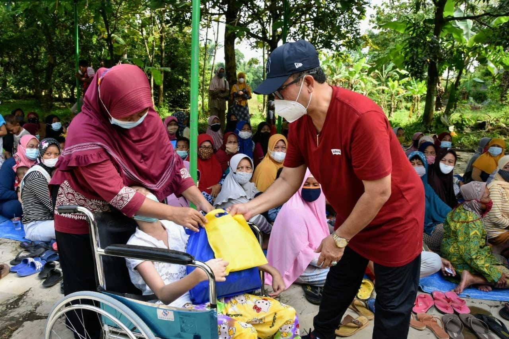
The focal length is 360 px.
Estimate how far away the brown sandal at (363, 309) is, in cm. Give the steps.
Edge pixels: (352, 301), (373, 318)
True size ≈ 21.5 cm
Size in pixels = √((373 - 352)² + (318 - 301)²) = 27 px
Distance from the camera = focal length × true size / size in pixels = 360 × 21.5 / 27 = 286.7 cm
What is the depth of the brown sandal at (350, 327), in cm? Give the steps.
Edge pixels: (336, 334), (365, 316)
True size ≈ 24.7 cm
Size in pixels = √((365 - 336)² + (334 - 316)²) = 34 px
Distance from the camera = focal length × true size / size in pixels = 360 × 24.7 / 34 = 261.5 cm
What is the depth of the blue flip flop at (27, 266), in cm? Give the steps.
Edge pixels: (11, 266), (43, 265)
True size ≈ 29.9 cm
Size in pixels = √((43 - 11)² + (266 - 265)²) = 32 px
Distance from the camera = focal length × true size / size in pixels = 360 × 29.9 / 32 = 336.4 cm
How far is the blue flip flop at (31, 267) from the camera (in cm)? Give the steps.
Edge pixels: (16, 273), (45, 262)
True size ≈ 28.5 cm
Size in pixels = √((45 - 16)² + (273 - 262)²) = 31 px
Distance from the camera = focal length × true size / size in pixels = 360 × 28.5 / 31 = 331.0 cm
